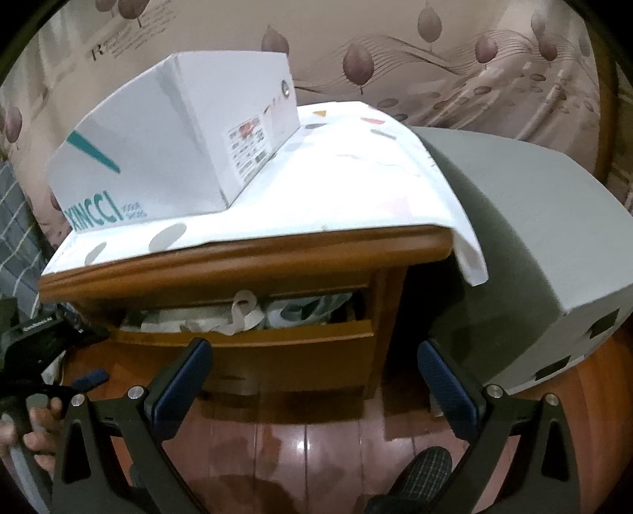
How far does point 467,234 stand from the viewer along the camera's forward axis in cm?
12.6

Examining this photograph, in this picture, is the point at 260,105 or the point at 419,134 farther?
the point at 419,134

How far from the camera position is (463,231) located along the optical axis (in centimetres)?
12.5

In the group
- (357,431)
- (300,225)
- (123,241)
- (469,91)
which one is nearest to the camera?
(300,225)

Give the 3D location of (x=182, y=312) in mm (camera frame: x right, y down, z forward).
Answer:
(-141, 47, 229)

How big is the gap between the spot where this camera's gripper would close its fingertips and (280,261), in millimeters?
45

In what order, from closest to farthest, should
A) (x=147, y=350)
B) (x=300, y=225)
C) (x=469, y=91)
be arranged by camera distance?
(x=300, y=225), (x=147, y=350), (x=469, y=91)

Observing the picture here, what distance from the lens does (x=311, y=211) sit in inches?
5.34

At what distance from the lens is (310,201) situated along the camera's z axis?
14.4 cm

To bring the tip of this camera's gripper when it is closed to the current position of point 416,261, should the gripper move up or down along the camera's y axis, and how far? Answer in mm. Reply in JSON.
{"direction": "up", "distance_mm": 40}

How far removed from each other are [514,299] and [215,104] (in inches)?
10.64

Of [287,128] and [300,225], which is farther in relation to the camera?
[287,128]

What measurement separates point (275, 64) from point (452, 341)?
16.32 inches

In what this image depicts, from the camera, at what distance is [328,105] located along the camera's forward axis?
14.77 inches

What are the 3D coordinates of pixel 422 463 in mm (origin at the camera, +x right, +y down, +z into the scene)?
(203, 371, 316)

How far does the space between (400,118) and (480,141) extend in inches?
7.28

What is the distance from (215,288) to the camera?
0.20 metres

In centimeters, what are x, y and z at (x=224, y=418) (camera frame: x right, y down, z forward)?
(-22.2, 36.6, 48.1)

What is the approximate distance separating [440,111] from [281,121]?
344 mm

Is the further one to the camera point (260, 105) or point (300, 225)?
point (260, 105)

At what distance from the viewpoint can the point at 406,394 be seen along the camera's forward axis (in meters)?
0.47

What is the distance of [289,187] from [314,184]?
0.059ft

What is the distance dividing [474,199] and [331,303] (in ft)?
0.61

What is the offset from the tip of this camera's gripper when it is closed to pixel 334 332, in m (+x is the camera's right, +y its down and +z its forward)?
(0.015, 0.019, 0.077)

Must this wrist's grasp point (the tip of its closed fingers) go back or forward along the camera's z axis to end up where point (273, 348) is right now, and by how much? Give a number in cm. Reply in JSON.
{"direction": "forward", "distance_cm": 8.1}

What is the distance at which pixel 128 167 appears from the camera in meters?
0.13

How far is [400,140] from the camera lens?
23.7cm
